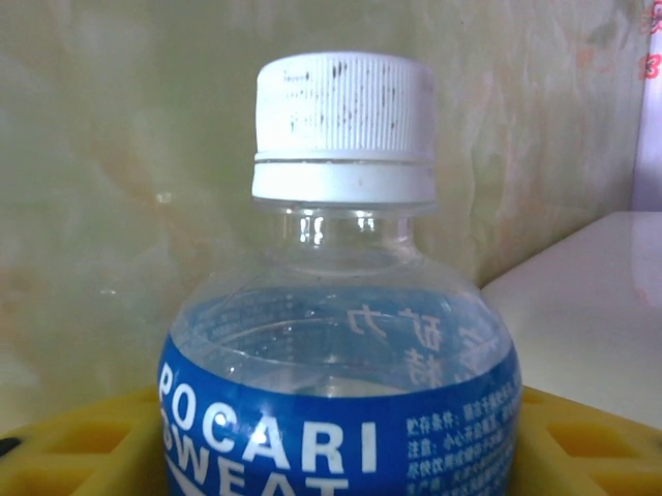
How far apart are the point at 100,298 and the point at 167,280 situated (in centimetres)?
1.4

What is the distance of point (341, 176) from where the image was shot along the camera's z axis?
0.073m

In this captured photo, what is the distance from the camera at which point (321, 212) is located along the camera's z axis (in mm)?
77

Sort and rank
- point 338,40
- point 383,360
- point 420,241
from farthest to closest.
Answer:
point 420,241, point 338,40, point 383,360

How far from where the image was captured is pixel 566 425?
0.070 meters

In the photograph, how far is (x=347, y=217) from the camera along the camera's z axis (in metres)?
0.077

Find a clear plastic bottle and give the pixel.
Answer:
(341, 413)

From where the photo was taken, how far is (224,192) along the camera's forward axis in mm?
98

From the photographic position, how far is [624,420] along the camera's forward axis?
6.9 cm

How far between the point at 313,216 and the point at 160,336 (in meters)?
0.047

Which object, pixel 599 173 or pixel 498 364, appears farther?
pixel 599 173

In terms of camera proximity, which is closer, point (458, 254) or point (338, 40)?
point (338, 40)

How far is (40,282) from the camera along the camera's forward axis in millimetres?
76

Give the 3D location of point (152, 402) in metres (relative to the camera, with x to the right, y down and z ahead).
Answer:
(-0.034, 0.030, 0.077)

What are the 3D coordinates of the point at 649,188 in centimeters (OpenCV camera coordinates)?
(24.3, -4.5, 30.7)

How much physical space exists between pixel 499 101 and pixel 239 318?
152mm

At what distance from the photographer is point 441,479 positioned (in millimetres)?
53
